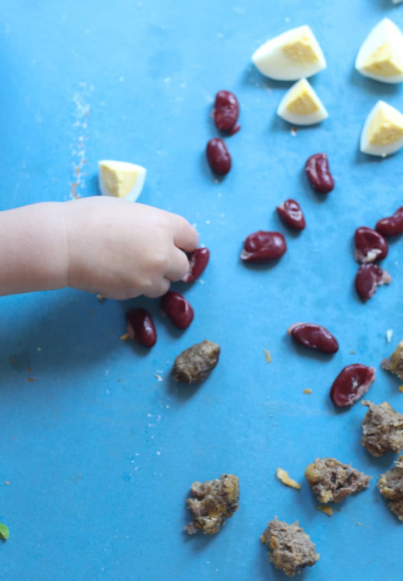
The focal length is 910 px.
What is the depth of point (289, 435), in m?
0.34
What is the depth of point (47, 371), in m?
0.34
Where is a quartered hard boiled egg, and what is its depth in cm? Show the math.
Location: (290, 55)
Opposite edges: (253, 62), (321, 49)
Span in the image = sqrt((321 - 253)**2 + (62 - 49)**2) = 69 px
Actual span ~ 2.7 cm
Depth = focal length * actual span / span in the image = 910 * 2.7 / 69 = 35.6 cm
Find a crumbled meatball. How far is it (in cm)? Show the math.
Location: (334, 479)
Opposite edges: (305, 475), (368, 484)
Span in the image = sqrt((368 - 305)**2 + (484 - 475)**2) = 64 px
Actual span ~ 2.3 cm
Depth = focal length * actual span / span in the image = 910 * 2.3 / 64 = 32.7 cm
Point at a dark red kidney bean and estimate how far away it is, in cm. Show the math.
Location: (313, 337)
Opposite edges: (289, 327), (338, 347)
Span in the image = sqrt((338 - 289)**2 + (347 - 327)**2) = 53 px
Actual span ~ 2.0 cm
Depth = focal length * actual span / span in the image = 910 * 2.0 / 53 = 34.3 cm
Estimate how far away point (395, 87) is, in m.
0.36
